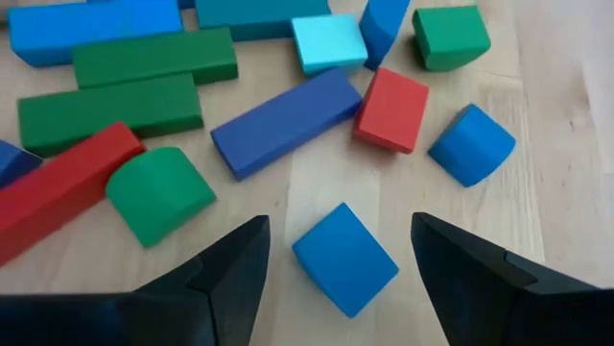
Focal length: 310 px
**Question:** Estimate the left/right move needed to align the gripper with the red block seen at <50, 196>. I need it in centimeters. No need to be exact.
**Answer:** 11 centimeters left

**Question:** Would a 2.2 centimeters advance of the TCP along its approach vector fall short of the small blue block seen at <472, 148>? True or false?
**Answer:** true

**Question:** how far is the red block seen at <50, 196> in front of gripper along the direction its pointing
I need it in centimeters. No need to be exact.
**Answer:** 1 centimeter

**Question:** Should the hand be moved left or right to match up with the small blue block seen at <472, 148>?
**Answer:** right

